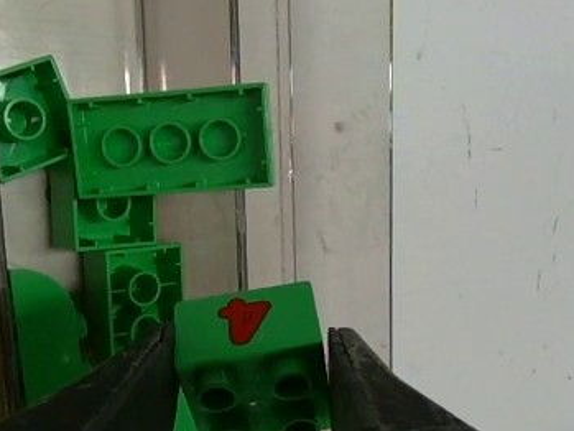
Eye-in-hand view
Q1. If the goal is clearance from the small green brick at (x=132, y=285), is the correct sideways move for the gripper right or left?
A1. right

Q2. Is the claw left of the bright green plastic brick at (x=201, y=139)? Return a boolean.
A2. false

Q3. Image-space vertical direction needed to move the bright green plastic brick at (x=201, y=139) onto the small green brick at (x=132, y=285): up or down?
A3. down

